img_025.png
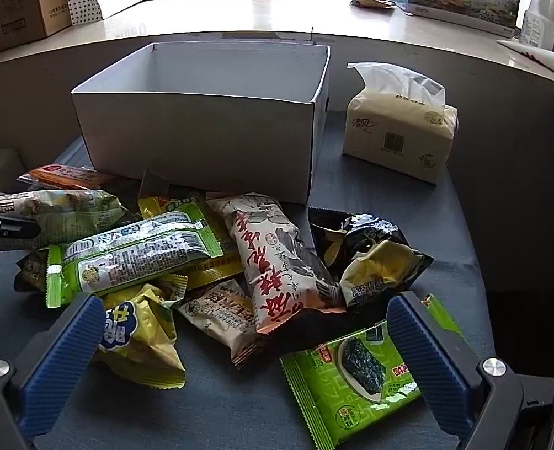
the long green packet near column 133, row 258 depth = 26 centimetres
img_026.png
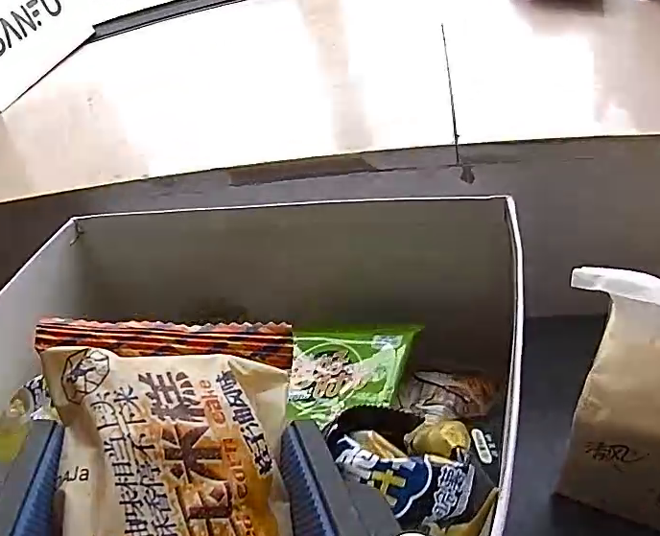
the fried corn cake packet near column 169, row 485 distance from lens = 11 centimetres
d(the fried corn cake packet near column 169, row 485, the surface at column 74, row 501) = 2 centimetres
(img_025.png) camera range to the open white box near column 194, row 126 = 33 centimetres
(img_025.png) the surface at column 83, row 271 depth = 24 centimetres
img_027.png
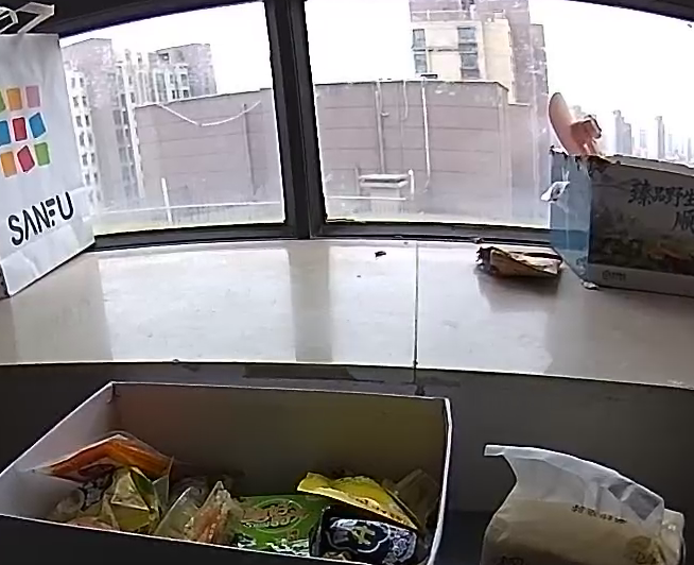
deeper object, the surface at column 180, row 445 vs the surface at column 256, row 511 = The surface at column 180, row 445
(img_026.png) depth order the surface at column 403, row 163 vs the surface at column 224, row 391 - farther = The surface at column 403, row 163
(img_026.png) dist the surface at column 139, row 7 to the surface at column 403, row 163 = 75 centimetres
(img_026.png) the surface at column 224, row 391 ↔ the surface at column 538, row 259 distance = 29 centimetres
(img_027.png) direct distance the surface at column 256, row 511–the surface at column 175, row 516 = 7 centimetres
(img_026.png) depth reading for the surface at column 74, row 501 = 10 centimetres
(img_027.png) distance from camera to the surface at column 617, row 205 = 77 centimetres
